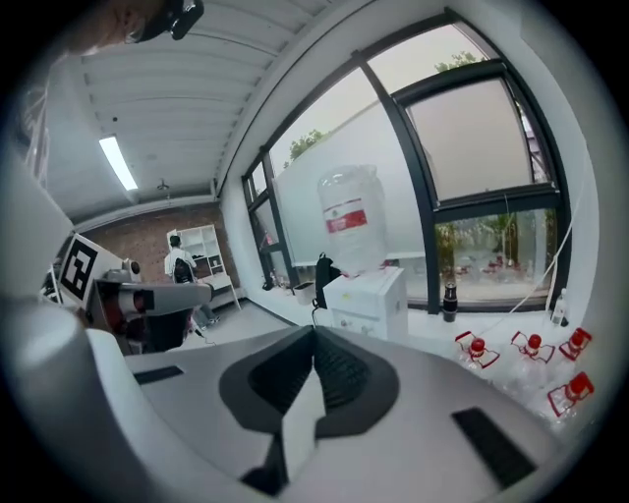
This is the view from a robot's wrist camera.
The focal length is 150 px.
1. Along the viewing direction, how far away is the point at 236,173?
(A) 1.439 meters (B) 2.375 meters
B
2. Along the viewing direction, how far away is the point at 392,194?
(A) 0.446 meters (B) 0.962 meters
B
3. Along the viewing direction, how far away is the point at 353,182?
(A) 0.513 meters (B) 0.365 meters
A
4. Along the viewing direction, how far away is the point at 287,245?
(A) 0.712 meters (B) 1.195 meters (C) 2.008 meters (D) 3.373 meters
C
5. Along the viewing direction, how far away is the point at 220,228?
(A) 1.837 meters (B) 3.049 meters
B
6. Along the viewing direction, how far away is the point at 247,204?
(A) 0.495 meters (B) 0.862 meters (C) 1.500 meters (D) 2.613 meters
D
